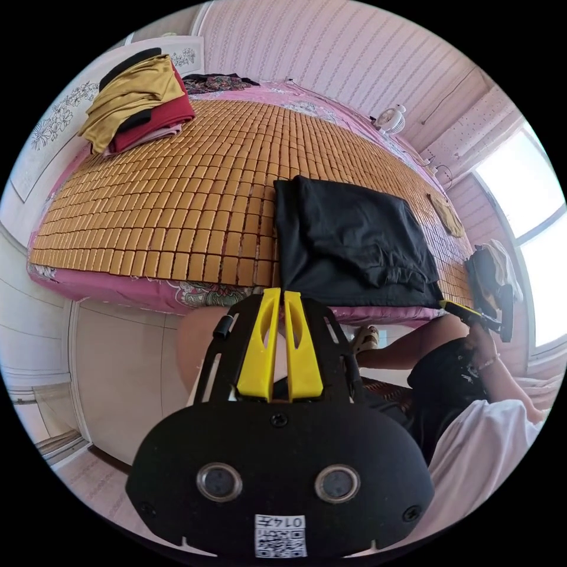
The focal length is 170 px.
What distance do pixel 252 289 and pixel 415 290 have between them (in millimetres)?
439

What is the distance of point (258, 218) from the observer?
1.001ft

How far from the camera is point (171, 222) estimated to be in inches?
10.17

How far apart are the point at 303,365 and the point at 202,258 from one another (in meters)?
0.257

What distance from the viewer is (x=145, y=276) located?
22.9 cm

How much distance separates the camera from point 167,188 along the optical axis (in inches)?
10.73

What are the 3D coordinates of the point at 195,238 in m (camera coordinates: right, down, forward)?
(-0.162, -0.093, 0.266)

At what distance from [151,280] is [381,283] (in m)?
0.467

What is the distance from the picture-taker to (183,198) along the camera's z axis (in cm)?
27.8

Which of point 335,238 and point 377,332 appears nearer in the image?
point 335,238

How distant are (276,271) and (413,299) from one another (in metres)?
0.382

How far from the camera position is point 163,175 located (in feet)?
0.912

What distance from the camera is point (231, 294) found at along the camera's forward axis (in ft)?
0.946

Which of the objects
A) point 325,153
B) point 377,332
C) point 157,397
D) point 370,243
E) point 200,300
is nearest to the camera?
point 200,300

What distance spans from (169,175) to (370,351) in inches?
45.05

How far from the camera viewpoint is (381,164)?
60.0 cm

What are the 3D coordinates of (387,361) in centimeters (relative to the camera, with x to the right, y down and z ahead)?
(51.9, 36.1, 70.7)

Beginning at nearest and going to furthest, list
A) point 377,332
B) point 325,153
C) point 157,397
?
point 325,153 → point 157,397 → point 377,332

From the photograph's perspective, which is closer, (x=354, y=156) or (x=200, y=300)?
(x=200, y=300)

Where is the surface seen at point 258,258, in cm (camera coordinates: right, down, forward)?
(-4.6, -5.4, 28.5)

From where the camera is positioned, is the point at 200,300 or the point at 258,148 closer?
the point at 200,300

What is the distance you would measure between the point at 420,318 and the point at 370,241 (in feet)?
1.143

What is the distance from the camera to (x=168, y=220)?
0.258m
